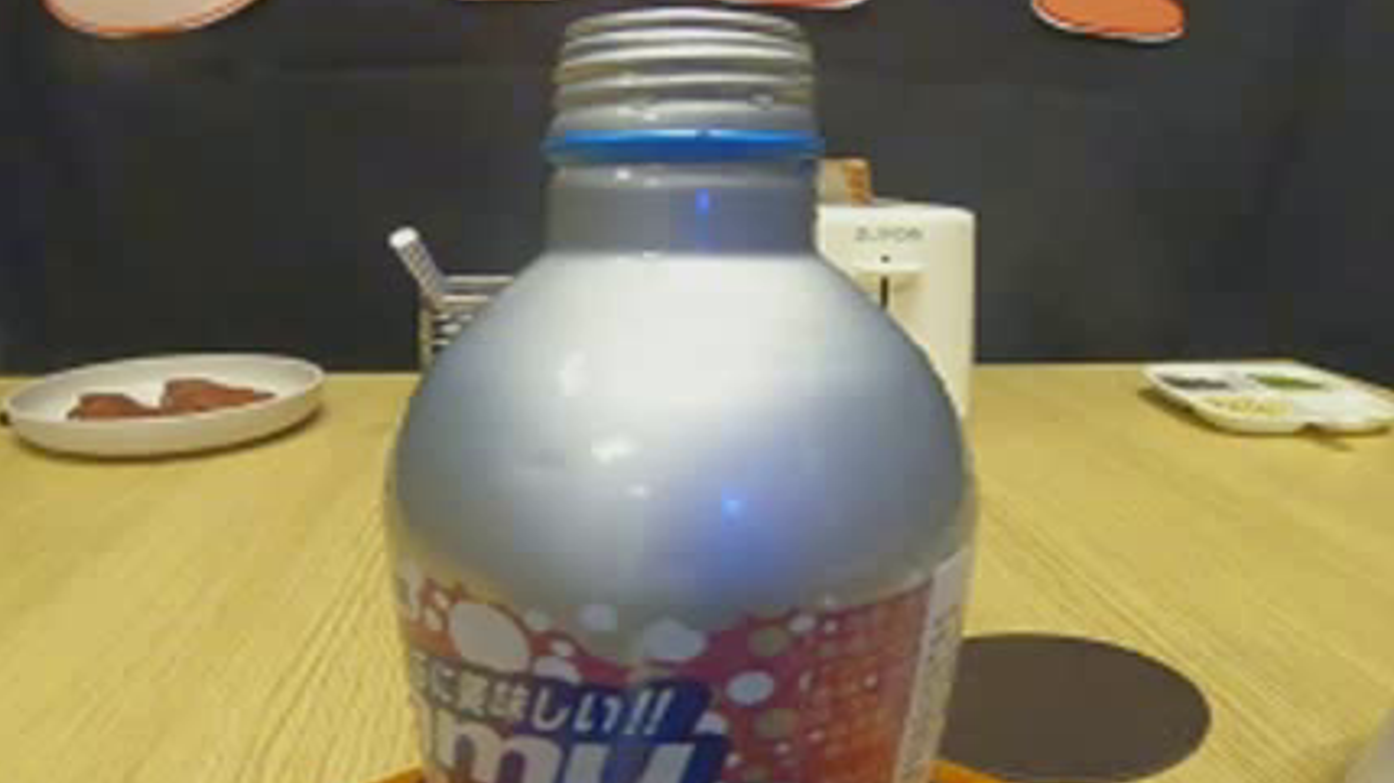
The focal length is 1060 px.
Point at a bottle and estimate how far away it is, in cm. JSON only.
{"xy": [684, 495], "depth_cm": 9.5}
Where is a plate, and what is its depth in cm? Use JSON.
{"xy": [118, 440], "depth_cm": 49.0}
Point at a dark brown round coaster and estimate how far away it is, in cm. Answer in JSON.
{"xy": [1073, 716], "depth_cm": 23.6}
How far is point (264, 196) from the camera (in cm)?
73.8
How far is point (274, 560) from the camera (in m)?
0.363
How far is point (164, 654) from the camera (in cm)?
28.0
